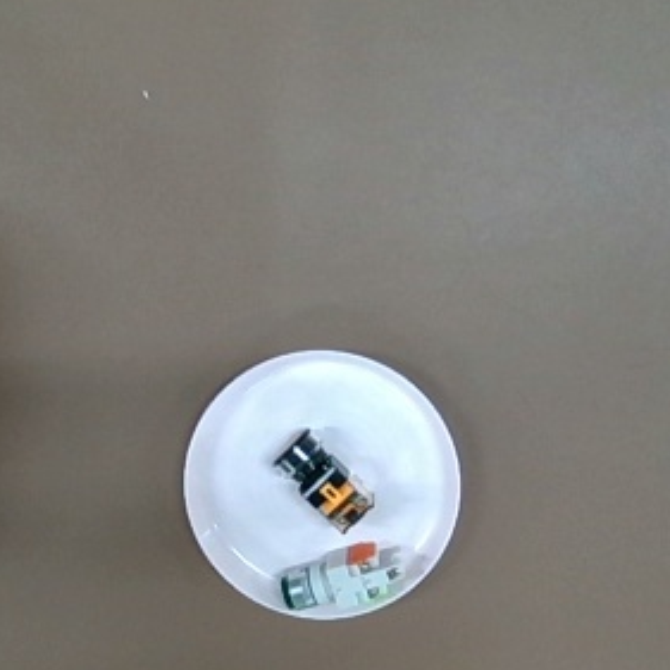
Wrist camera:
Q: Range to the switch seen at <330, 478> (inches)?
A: around 23.7 in
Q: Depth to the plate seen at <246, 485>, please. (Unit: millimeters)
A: around 635 mm
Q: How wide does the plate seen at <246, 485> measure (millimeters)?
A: around 186 mm
